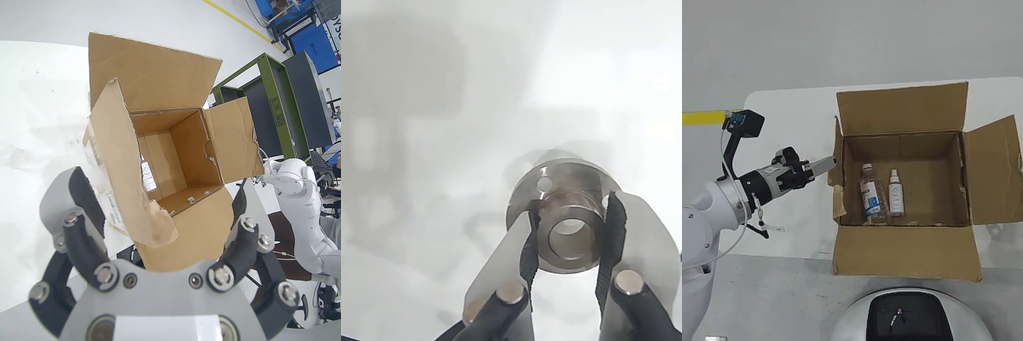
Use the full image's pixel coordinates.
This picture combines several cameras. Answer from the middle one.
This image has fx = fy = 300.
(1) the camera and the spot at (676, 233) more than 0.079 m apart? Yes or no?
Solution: yes
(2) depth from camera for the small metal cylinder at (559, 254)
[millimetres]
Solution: around 114 mm
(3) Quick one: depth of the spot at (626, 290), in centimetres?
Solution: around 7.2 cm
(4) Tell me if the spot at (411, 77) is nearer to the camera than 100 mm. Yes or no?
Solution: no
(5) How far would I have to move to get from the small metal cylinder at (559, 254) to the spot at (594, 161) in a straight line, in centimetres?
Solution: around 5.3 cm
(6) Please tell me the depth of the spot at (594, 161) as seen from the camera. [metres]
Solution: around 0.144 m
